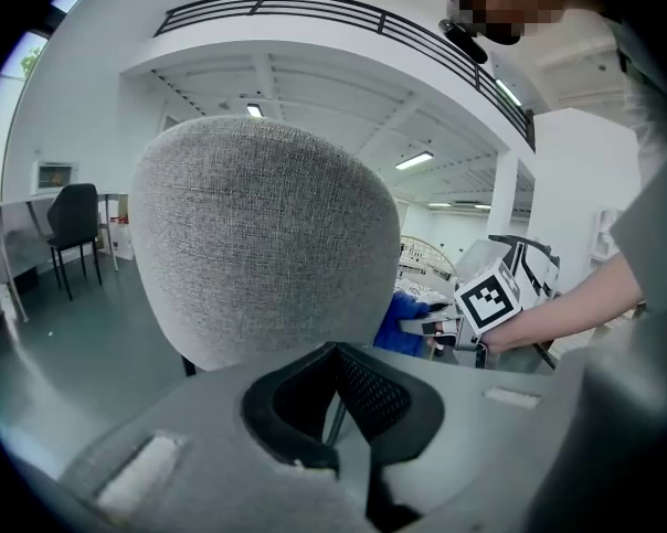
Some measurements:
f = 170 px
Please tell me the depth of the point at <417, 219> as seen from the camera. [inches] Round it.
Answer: 248
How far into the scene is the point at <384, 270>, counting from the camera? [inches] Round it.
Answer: 6
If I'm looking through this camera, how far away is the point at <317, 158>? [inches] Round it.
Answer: 3
